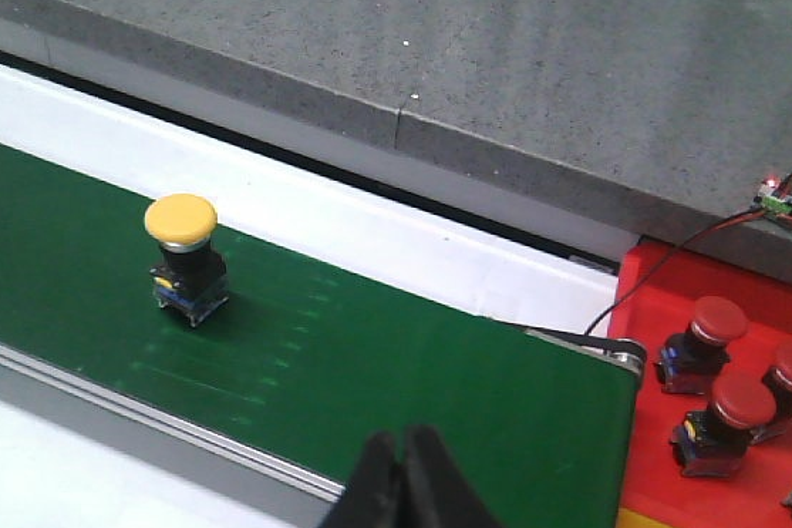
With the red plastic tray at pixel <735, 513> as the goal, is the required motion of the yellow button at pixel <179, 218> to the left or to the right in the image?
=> Right
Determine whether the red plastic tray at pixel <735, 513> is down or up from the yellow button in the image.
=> Down
